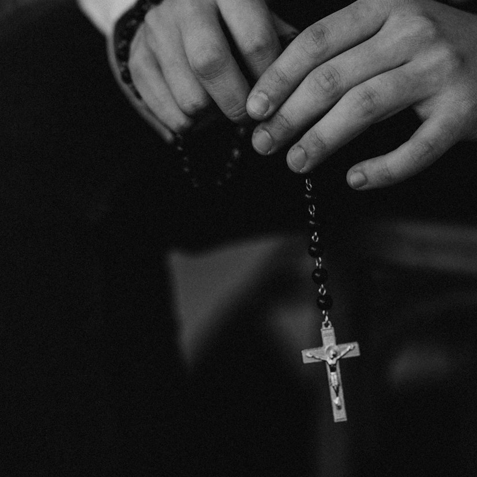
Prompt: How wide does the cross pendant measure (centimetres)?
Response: roughly 2.6 cm

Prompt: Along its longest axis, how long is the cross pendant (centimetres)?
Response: close to 4.7 cm

